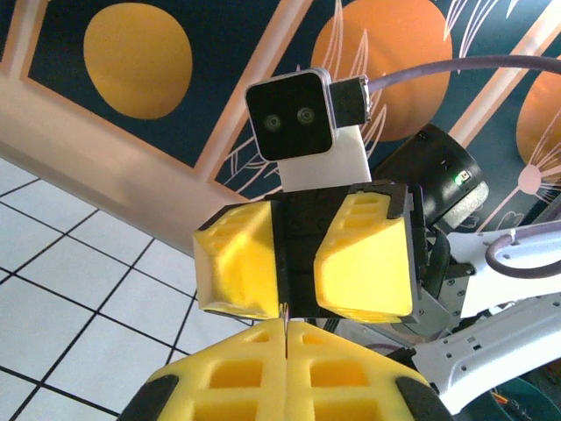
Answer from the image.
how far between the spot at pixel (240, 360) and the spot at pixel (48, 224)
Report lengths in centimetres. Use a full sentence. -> The direct distance between the spot at pixel (240, 360) and the spot at pixel (48, 224) works out to 51.4cm.
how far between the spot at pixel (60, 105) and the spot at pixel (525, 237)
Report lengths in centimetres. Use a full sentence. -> The direct distance between the spot at pixel (60, 105) and the spot at pixel (525, 237) works out to 68.9cm.
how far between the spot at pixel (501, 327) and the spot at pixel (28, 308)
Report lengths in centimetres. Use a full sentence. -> The direct distance between the spot at pixel (501, 327) and the spot at pixel (28, 308) works out to 50.2cm.
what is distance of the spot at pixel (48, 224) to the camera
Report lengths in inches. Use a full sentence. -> From the lens, the spot at pixel (48, 224) is about 18.8in away.
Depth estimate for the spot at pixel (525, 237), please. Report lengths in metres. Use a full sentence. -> Looking through the camera, the spot at pixel (525, 237) is about 0.304m away.
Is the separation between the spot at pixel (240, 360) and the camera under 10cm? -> yep
